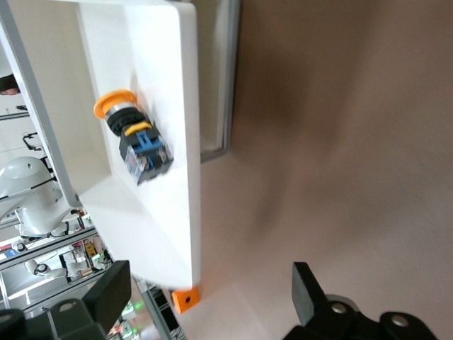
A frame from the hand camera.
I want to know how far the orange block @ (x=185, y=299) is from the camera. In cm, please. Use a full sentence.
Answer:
The estimated depth of the orange block @ (x=185, y=299) from the camera is 88.1cm.
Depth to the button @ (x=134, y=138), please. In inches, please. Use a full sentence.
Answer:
From where the picture was taken, the button @ (x=134, y=138) is about 10.1in away.
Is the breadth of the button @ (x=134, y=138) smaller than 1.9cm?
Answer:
No
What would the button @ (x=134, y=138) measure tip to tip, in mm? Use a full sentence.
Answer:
In real life, the button @ (x=134, y=138) is about 98mm long.
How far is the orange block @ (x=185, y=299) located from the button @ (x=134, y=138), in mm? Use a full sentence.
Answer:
The orange block @ (x=185, y=299) and the button @ (x=134, y=138) sit about 765mm from each other.
